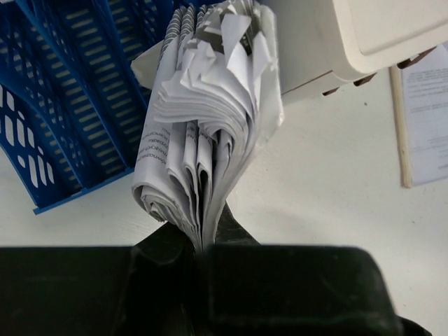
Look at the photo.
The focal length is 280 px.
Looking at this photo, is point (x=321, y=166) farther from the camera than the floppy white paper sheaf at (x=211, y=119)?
yes
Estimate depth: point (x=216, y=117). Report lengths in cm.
9.2cm
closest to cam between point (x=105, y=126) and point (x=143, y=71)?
point (x=143, y=71)
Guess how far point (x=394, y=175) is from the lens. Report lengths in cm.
55.0cm
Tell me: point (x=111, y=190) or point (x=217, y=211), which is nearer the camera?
point (x=217, y=211)
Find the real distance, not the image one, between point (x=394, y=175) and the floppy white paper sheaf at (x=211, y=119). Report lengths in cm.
58.1cm
